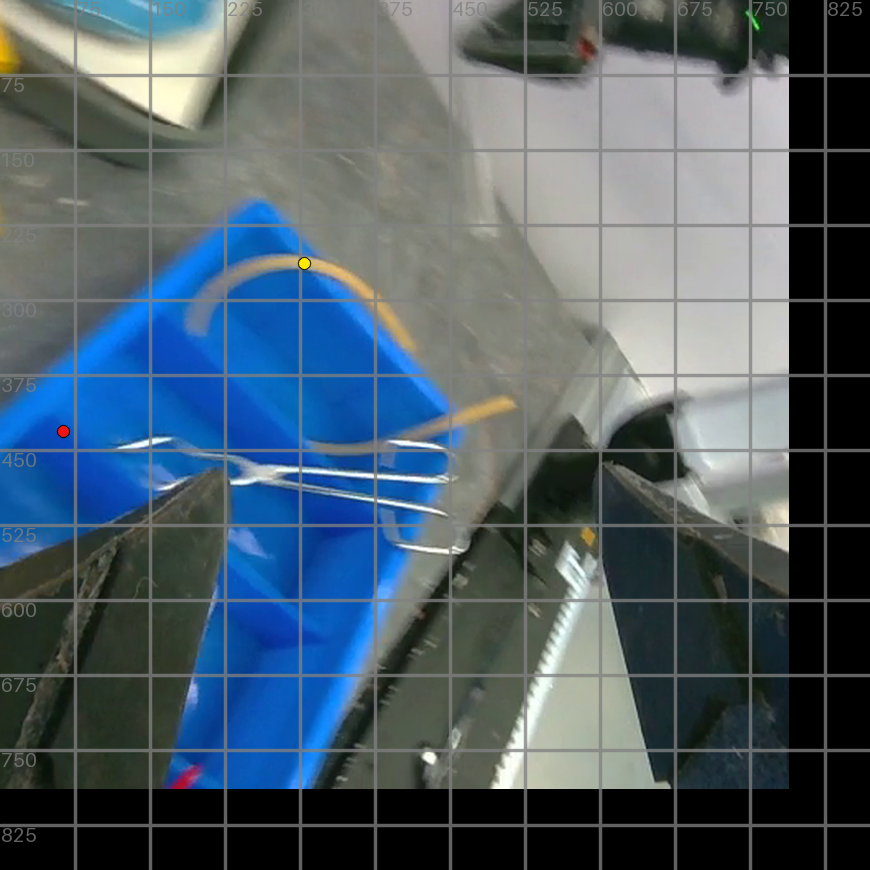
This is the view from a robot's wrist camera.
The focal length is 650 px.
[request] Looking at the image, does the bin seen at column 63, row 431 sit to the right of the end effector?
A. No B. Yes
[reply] A
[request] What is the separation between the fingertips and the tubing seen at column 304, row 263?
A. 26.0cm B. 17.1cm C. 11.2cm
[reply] A
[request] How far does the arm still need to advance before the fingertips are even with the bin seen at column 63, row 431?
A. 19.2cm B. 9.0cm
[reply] B
